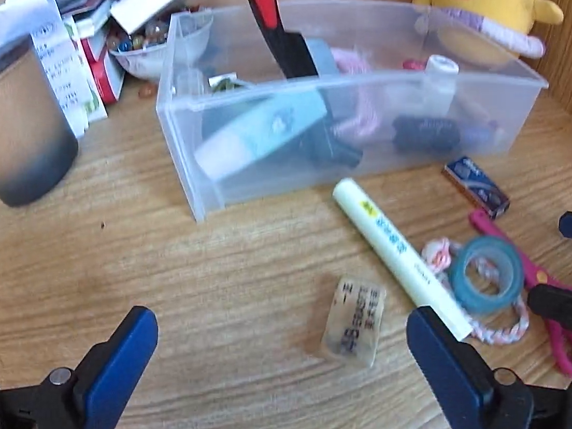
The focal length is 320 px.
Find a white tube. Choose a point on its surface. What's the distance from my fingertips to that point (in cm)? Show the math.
Where the fingertips would meet: pixel (281, 304), depth ≈ 13.1 cm
White tube: pixel (398, 254), depth ≈ 14.7 cm
Forward = object depth − fingertip depth = 14.7 − 13.1 = 1.6 cm
Right of the fingertips ≈ 5.7 cm
Down from the fingertips ≈ -1.9 cm
Distance = √(forward² + right² + down²) = √(1.6² + 5.7² + (-1.9)²) = 6.2 cm
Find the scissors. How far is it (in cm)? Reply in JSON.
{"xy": [533, 273], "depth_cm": 14.0}
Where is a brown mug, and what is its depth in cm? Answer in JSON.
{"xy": [18, 140], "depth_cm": 15.9}
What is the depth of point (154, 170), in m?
0.21
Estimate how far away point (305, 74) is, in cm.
19.4
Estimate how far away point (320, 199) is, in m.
0.19
